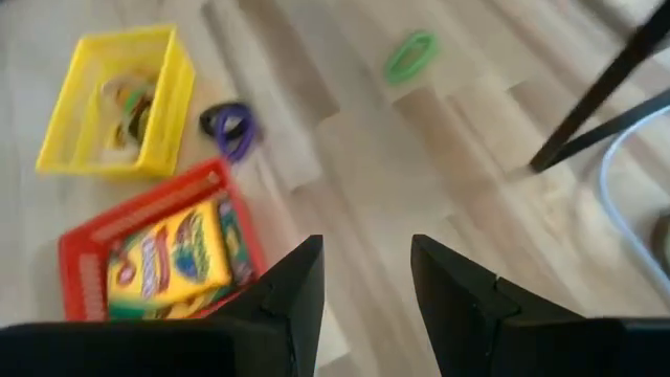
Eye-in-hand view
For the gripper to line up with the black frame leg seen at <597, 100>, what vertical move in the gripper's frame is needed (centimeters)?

up: 3.7

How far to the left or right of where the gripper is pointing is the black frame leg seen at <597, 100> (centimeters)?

right: 12.6

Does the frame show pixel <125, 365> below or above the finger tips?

below

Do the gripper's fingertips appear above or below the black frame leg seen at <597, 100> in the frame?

below

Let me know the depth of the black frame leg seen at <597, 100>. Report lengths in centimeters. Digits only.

18.1

